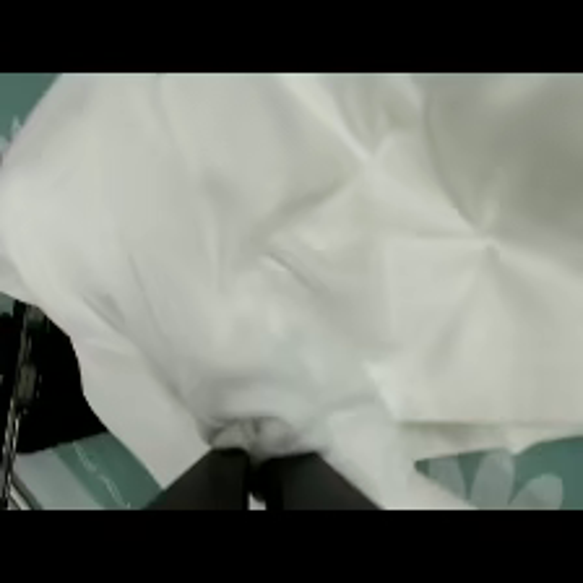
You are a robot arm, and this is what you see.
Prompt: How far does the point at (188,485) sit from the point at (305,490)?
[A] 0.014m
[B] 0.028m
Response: [B]

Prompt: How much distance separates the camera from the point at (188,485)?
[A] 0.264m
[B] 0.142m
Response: [B]

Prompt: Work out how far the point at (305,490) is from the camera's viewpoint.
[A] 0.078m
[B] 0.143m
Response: [B]

